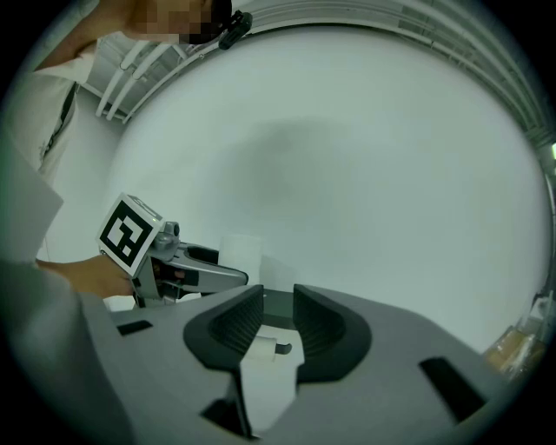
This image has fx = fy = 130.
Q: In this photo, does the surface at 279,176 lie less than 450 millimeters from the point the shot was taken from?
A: Yes.
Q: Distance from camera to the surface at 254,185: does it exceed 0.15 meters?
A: Yes.
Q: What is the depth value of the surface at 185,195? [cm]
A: About 33.1 centimeters from the camera.
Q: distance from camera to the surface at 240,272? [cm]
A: 16.0 centimeters, roughly.
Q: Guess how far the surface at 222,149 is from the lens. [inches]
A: That's 12.5 inches.
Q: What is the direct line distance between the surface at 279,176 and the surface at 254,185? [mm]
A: About 59 millimeters, straight-line.
